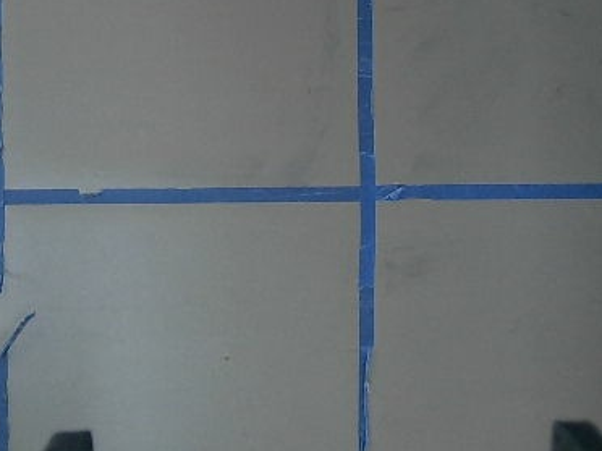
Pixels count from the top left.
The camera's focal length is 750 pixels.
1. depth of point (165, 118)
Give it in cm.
49 cm
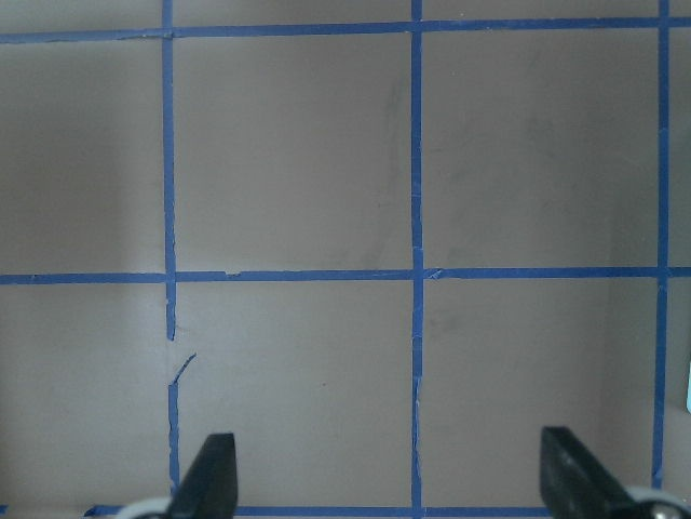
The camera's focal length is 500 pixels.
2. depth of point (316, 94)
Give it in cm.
49 cm
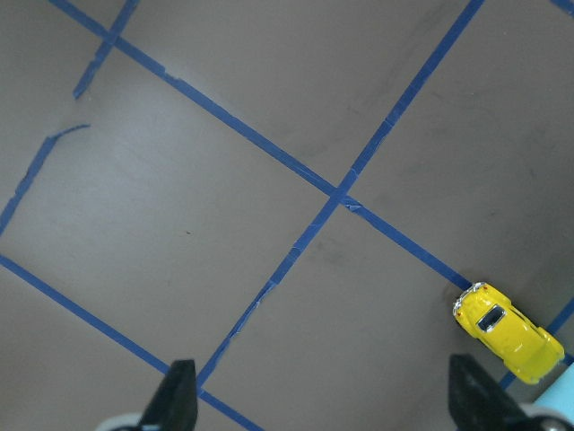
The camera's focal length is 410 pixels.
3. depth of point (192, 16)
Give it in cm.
36 cm
